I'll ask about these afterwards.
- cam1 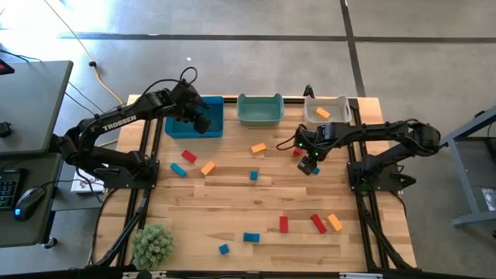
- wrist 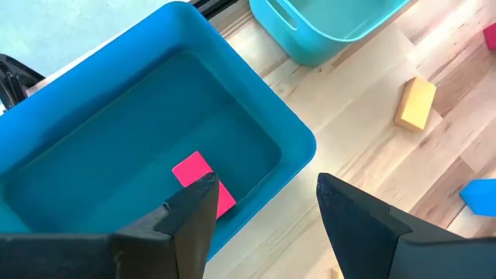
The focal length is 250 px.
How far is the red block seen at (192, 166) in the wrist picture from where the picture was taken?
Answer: It's 231 millimetres away.
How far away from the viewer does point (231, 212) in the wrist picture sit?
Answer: Its depth is about 250 millimetres.
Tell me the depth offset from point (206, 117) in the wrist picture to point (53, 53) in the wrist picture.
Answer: Roughly 861 millimetres.
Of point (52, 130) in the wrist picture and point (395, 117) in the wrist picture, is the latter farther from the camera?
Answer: Yes
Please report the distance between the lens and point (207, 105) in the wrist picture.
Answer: The depth is 273 millimetres.
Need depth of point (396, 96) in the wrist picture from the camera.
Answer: 306 millimetres.
